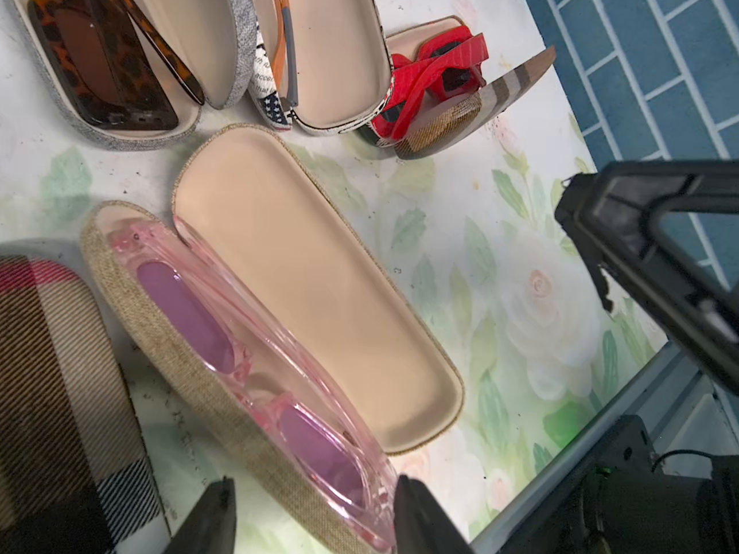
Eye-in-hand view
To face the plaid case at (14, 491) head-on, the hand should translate 81 millimetres left and 10 millimetres down.
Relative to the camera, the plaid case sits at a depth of 103 millimetres.
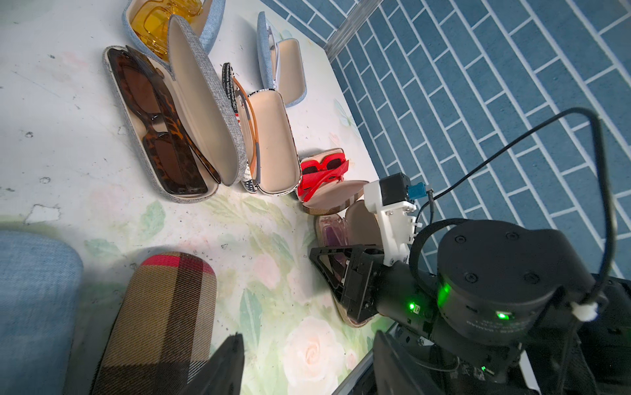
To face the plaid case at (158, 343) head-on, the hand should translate 97 millimetres left and 48 millimetres down.
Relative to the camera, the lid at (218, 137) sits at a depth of 215 millimetres.
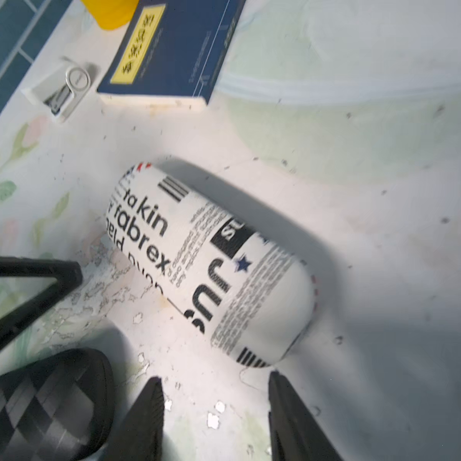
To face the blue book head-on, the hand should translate 50 millimetres left and 111 millimetres up.
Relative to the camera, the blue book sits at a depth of 244 millimetres.
